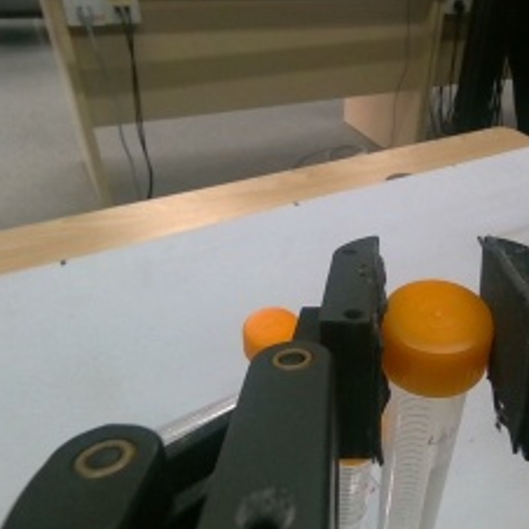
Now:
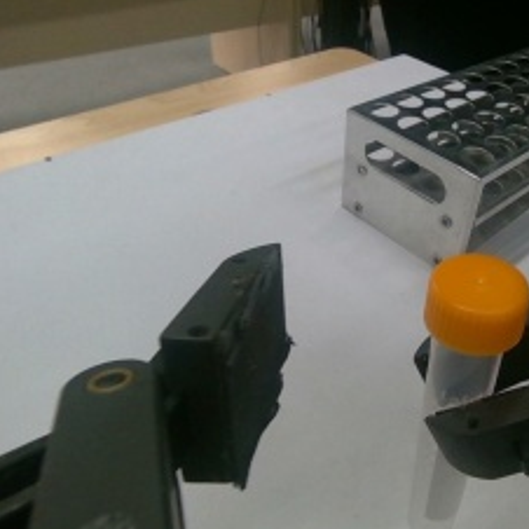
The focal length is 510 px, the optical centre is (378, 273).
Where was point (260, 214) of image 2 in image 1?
[465, 265]
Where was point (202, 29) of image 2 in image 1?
[350, 92]
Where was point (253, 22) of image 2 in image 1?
[392, 89]
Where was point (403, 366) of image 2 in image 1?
out of view
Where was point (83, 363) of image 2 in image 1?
hidden
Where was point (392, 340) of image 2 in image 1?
out of view
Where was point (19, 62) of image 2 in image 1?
[200, 111]
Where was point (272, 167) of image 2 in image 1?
[468, 227]
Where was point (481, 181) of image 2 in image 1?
out of view
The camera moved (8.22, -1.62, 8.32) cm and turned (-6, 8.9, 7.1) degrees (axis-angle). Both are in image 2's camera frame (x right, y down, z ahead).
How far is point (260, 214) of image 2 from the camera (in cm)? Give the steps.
Same point in image 1: (465, 265)
Lens distortion: small
With the camera's turn undone = (465, 265) rotated by (6, -8.9, -7.1) degrees = (381, 206)
Disparity in x = 381 - 260 = 121 px
Pixels from centre = 381 - 378 = 3 px
Depth = (focal length * move right - pixels from centre * move ahead) / disparity = (510 * 8.22 - 3 * 8.32) / 121 = (4192.2 - 24.96) / 121 = 4167.24 / 121 = 34.4 cm
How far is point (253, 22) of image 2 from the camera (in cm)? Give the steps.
Same point in image 1: (392, 89)
Lens distortion: small
With the camera's turn undone = (392, 89) rotated by (6, -8.9, -7.1) degrees = (284, 28)
Disparity in x = 284 - 253 = 31 px
Pixels from centre = 284 - 378 = -94 px
Depth = (focal length * move right - pixels from centre * move ahead) / disparity = (510 * 8.22 - (-94) * 8.32) / 31 = (4192.2 - (-782.08)) / 31 = 4974.28 / 31 = 160.5 cm
